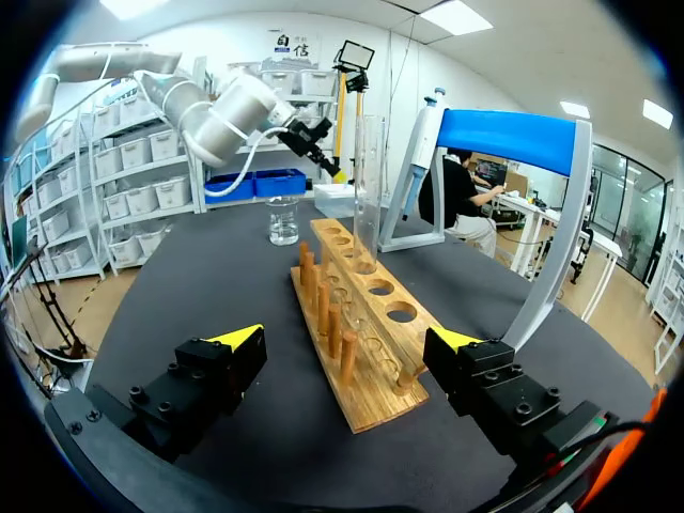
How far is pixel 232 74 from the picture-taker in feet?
1.020

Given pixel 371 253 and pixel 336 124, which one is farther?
pixel 336 124

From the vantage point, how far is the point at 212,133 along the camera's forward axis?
0.950ft

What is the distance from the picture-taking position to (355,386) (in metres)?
0.161

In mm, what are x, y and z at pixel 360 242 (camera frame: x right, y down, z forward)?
(11, -6, 181)

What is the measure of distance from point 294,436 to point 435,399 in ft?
0.406

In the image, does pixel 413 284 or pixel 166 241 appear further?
pixel 166 241

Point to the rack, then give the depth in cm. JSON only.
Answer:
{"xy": [359, 320], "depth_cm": 23.0}

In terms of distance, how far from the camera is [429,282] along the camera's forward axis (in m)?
0.327

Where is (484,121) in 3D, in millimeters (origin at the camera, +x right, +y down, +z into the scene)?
(187, -174, 227)

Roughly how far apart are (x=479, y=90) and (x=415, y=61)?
1.435 m

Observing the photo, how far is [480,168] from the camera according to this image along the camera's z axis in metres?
1.838

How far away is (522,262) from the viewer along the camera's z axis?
141.8 cm

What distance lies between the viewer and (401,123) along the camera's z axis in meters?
2.408

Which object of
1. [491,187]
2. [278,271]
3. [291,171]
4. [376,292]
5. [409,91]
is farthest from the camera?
[409,91]

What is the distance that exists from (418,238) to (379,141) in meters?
0.335

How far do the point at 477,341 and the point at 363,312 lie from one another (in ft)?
0.538

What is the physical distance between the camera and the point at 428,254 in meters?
0.412
